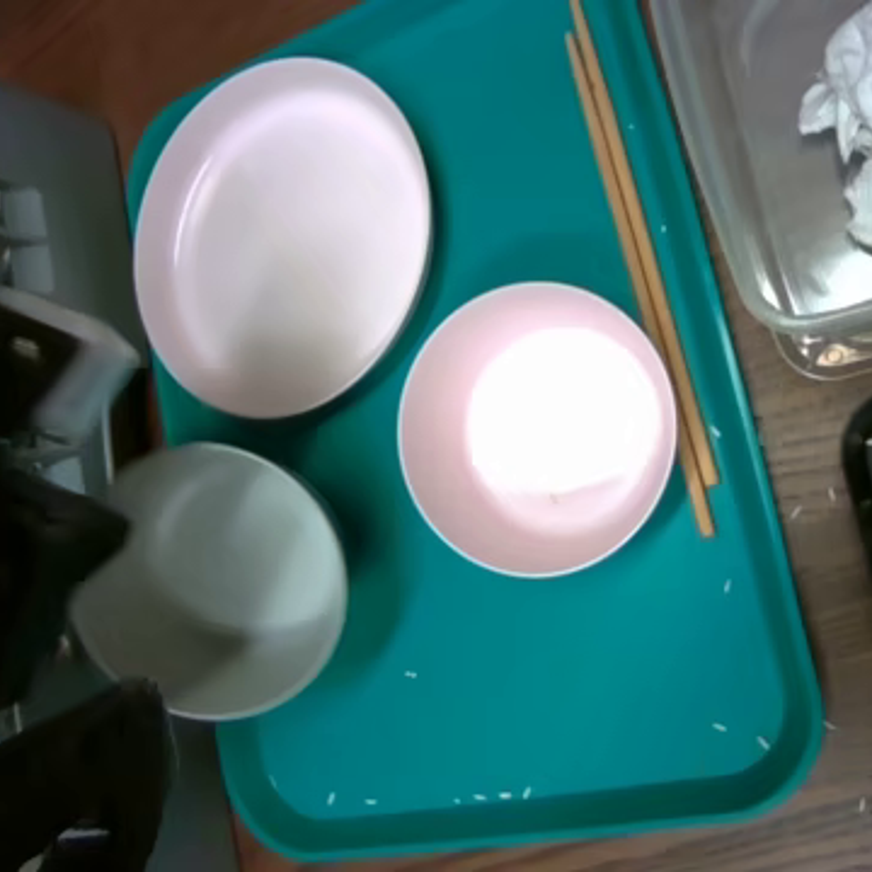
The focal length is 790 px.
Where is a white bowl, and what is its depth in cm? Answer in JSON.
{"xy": [207, 614], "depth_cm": 40.1}
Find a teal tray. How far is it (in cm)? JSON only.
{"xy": [606, 713], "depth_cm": 35.3}
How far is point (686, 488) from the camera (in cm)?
34.4
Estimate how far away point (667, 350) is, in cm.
34.8
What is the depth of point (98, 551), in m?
0.265
